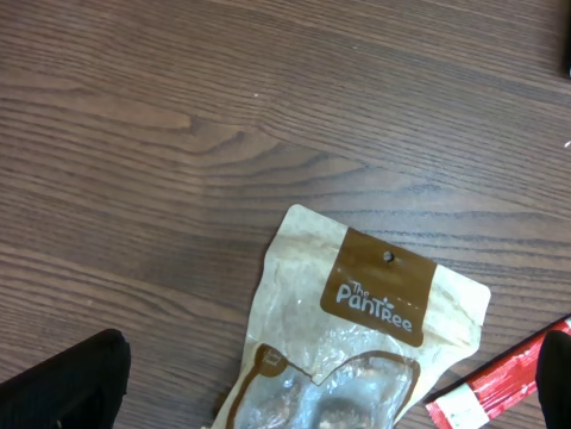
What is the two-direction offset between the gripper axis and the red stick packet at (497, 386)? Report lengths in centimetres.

11.8cm right, 15.1cm down

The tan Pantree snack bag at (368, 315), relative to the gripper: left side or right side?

Right

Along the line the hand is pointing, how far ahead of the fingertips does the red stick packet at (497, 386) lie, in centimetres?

11.7cm

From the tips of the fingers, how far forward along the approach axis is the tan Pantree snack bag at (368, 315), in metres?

0.123m

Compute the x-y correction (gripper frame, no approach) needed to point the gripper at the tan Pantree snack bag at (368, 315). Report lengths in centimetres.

2.6cm right, 9.3cm down

